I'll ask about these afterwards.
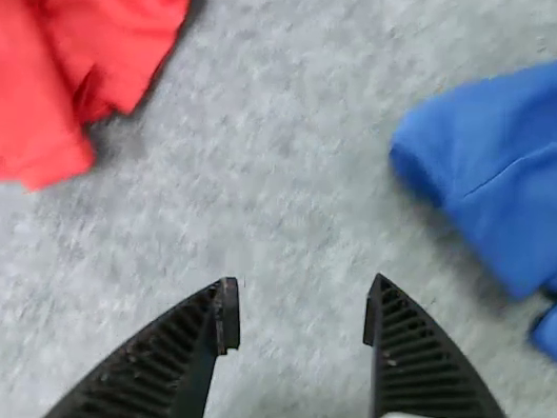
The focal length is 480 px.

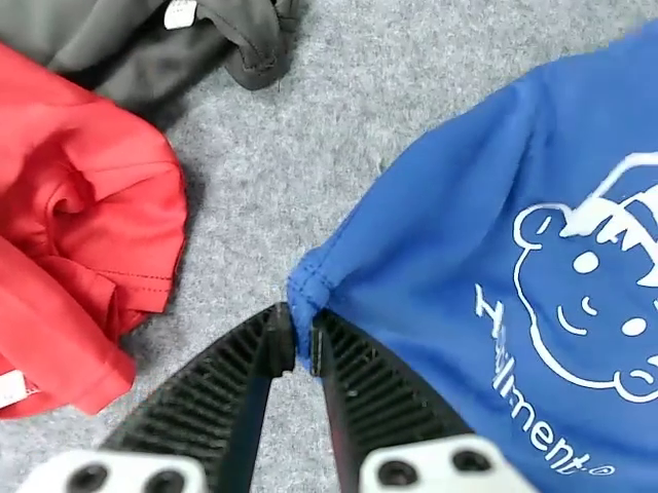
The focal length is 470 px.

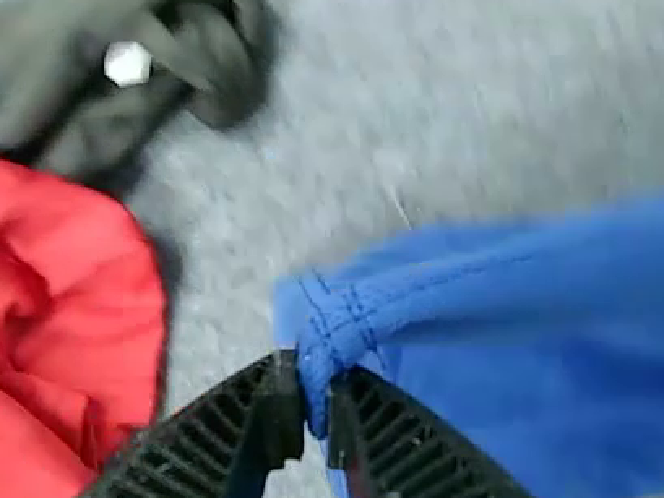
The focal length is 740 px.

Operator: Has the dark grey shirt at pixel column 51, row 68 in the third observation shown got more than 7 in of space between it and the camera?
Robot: Yes.
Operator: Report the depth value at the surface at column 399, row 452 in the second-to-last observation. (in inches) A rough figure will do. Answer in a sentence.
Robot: The camera sees the surface at column 399, row 452 in the second-to-last observation at a depth of 3 in.
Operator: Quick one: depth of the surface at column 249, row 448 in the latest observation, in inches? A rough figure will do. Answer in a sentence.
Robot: The camera sees the surface at column 249, row 448 in the latest observation at a depth of 4 in.
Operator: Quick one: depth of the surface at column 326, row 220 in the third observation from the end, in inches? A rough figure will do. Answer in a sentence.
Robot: The distance from the camera to the surface at column 326, row 220 in the third observation from the end comes out to 10 in.
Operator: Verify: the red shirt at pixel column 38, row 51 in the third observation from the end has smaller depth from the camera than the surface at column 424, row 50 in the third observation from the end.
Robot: Yes.
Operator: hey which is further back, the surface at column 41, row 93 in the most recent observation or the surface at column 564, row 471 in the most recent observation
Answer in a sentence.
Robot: Comparing how far the surface at column 41, row 93 in the most recent observation and the surface at column 564, row 471 in the most recent observation are from the camera, the farther is the surface at column 41, row 93 in the most recent observation.
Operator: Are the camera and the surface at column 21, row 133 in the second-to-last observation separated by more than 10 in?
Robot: No.
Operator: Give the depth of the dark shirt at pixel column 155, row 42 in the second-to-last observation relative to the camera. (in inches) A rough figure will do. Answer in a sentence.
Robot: Relative to the camera, the dark shirt at pixel column 155, row 42 in the second-to-last observation sits at a depth of 8 in.
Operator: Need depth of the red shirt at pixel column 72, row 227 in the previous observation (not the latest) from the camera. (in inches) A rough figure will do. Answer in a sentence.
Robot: The distance from the camera to the red shirt at pixel column 72, row 227 in the previous observation (not the latest) is 9 in.
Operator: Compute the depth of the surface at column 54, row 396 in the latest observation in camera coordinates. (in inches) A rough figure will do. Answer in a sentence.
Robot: The range from the camera to the surface at column 54, row 396 in the latest observation is 12 in.
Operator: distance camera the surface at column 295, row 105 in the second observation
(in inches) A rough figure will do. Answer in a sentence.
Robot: The scene depth at the surface at column 295, row 105 in the second observation is 10 in.
